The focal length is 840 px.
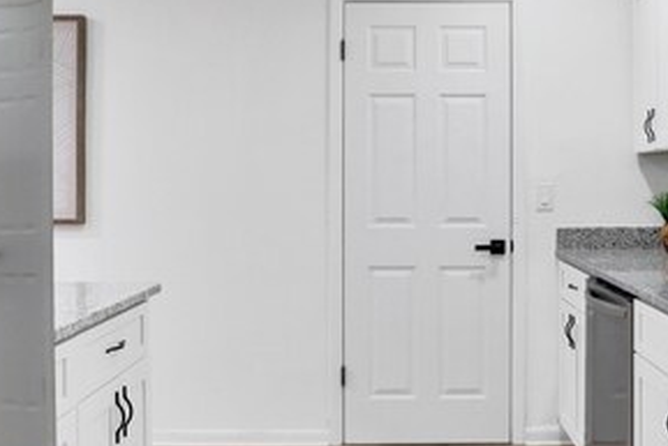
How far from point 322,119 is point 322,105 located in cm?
7

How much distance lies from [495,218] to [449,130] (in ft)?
1.58

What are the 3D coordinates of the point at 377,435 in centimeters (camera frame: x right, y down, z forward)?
(22, 102, 408)

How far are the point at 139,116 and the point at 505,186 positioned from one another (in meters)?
1.80

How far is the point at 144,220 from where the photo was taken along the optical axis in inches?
164

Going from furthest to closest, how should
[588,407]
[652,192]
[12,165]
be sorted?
1. [652,192]
2. [588,407]
3. [12,165]

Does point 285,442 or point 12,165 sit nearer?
point 12,165

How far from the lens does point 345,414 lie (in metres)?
4.09

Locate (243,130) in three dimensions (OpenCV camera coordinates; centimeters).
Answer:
(-43, -45, 410)

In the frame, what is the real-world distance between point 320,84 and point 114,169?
1081mm

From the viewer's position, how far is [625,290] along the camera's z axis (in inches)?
109

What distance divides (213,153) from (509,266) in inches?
60.4

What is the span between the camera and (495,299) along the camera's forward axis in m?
4.02

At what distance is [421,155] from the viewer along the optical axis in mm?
4018

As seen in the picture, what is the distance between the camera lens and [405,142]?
4022mm

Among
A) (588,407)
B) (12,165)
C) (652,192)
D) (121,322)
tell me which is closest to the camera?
(12,165)

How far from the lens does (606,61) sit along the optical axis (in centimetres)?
396

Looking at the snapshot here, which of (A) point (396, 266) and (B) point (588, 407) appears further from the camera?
(A) point (396, 266)

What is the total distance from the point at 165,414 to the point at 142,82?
1614 millimetres

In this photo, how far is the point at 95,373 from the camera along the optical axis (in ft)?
7.36

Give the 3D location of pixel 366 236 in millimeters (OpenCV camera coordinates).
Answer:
(163, 64, 4056)

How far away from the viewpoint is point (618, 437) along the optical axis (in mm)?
2832

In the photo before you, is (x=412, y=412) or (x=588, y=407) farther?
(x=412, y=412)
